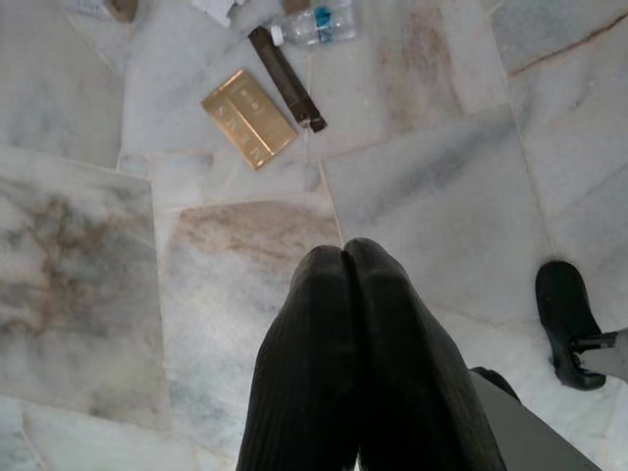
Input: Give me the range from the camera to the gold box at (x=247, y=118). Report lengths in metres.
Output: Roughly 0.635 m.
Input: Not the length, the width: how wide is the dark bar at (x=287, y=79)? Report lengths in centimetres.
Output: Roughly 3.7 cm.
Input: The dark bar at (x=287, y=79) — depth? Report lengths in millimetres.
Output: Roughly 622 mm.
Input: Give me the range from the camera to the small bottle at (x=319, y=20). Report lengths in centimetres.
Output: Roughly 60.9 cm.
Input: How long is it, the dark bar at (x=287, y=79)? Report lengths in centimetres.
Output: Roughly 18.3 cm.
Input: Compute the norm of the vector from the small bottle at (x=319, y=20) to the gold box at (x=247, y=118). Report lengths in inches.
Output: Roughly 7.3 in.
